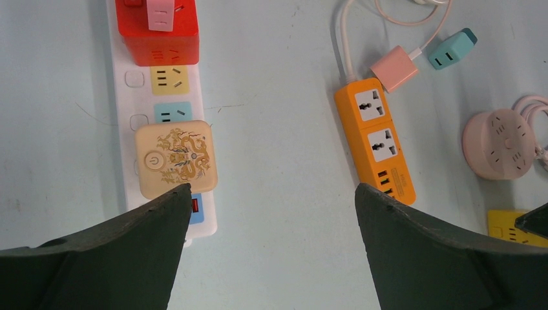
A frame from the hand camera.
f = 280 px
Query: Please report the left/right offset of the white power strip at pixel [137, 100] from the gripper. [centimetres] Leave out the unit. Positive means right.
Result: -12.8
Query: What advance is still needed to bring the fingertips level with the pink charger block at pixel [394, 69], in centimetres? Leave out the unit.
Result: 21.6
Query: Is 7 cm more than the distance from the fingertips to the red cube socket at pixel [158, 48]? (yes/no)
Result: no
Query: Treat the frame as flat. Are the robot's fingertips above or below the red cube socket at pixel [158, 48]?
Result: below
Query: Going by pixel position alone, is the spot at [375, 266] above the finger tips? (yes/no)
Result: no
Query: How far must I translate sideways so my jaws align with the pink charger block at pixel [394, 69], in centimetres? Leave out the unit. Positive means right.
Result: +14.7
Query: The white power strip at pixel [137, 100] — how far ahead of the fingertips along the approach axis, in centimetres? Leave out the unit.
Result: 12.6
